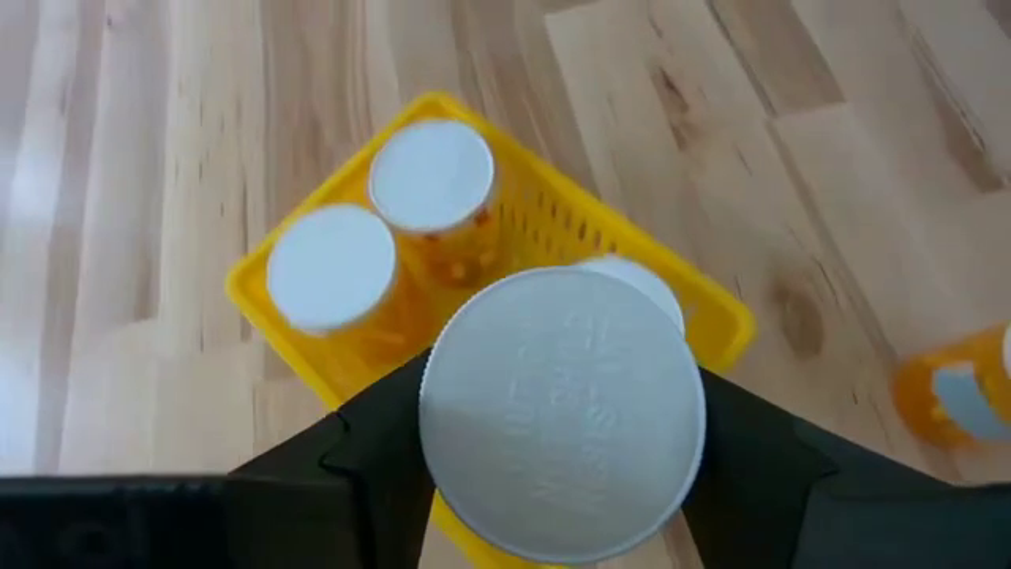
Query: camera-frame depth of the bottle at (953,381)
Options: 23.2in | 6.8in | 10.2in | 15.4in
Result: 6.8in
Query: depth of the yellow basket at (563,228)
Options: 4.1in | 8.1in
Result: 8.1in
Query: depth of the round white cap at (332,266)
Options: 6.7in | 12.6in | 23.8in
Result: 6.7in
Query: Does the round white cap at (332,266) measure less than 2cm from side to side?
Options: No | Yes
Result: No
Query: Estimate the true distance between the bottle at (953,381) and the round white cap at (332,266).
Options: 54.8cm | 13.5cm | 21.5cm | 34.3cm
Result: 21.5cm
